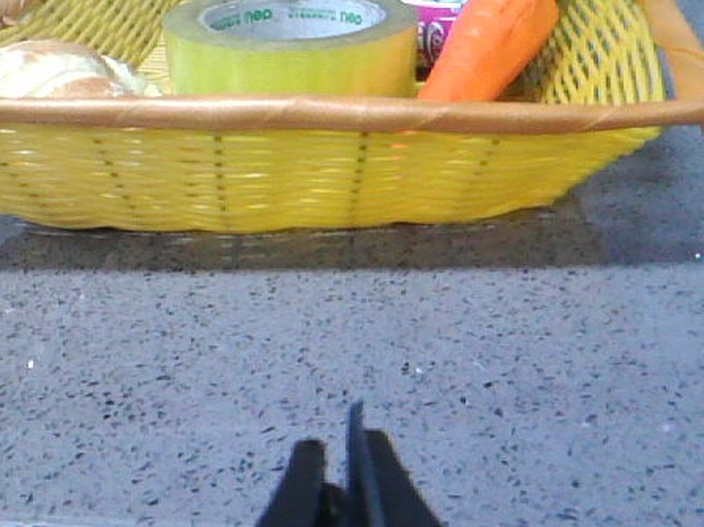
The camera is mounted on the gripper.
Prompt: Need to know: does aligning with the spot @ column 57, row 70 require a leftward move of the jaws?
Response: yes

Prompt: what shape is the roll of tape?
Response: a round ring

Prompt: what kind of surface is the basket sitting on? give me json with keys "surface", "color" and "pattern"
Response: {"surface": "countertop", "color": "grey", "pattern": "dark speckles"}

Prompt: How far left or right of the fingertips is the orange toy carrot @ column 491, row 35?
Response: right by 62 mm

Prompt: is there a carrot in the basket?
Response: yes, there's an orange carrot in the basket.

